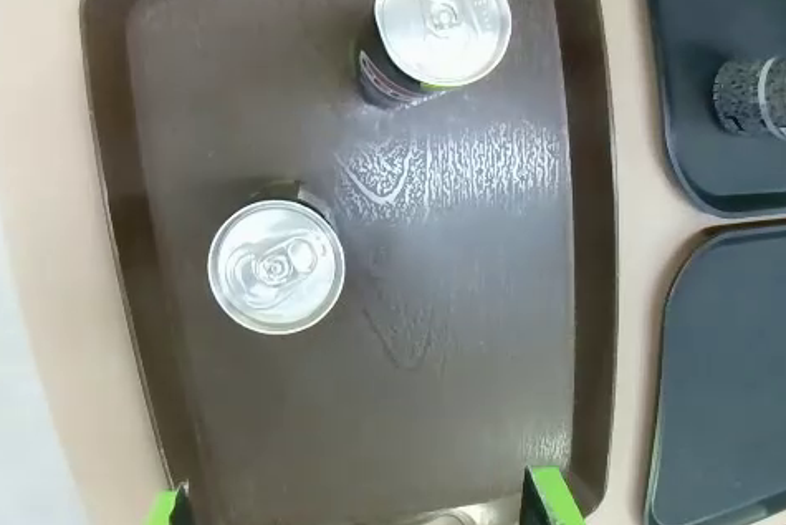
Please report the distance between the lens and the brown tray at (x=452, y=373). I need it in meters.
0.369 m
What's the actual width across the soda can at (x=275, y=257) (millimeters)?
52 mm
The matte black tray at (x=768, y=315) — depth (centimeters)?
38.2 cm
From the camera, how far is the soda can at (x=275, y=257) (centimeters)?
21.9 cm
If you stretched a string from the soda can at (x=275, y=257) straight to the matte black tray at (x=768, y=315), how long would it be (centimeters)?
38.0 cm
